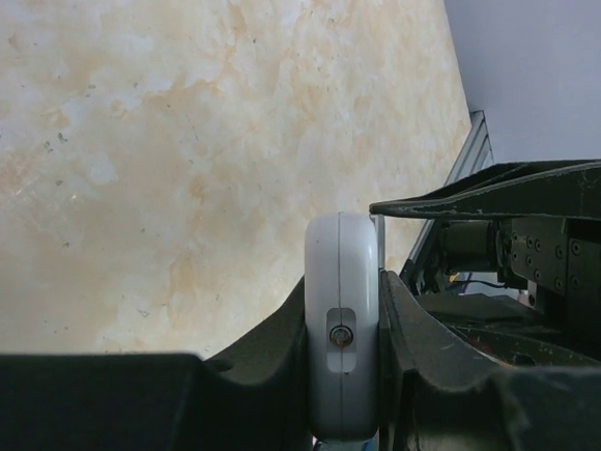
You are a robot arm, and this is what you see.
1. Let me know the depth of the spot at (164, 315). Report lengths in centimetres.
about 23.7 centimetres
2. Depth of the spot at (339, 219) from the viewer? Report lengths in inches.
about 4.2 inches
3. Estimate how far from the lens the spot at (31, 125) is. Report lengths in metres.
about 0.192 metres
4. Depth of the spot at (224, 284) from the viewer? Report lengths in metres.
about 0.270 metres
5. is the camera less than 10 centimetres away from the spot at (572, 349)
no
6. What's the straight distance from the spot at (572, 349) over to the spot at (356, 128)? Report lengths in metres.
about 0.276 metres
